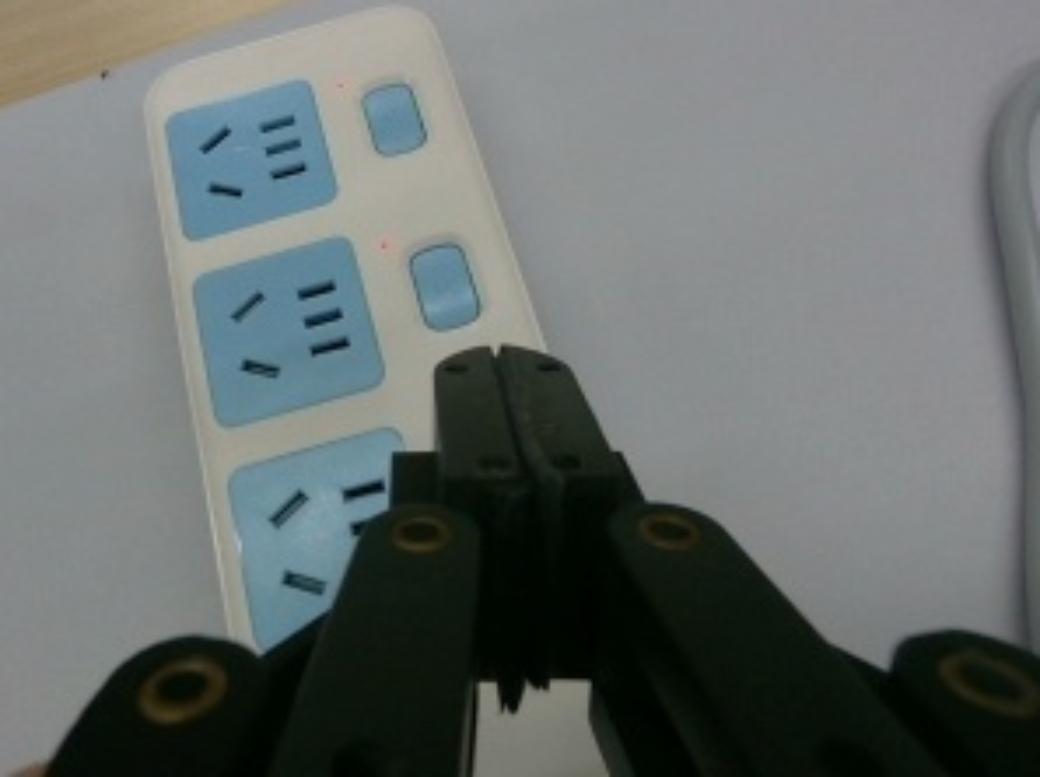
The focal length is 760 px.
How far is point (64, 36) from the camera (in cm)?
24.8
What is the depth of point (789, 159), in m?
0.187
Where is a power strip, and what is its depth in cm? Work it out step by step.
Position in the image: (285, 302)
Endpoints: (184, 351), (525, 292)
Span in pixels = √((525 - 184)² + (351 - 292)²) = 346 px
Physical span ≈ 6.9 cm
Distance from the camera = focal length × physical span / span in pixels = 760 × 6.9 / 346 = 15.2 cm
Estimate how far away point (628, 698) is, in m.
0.069
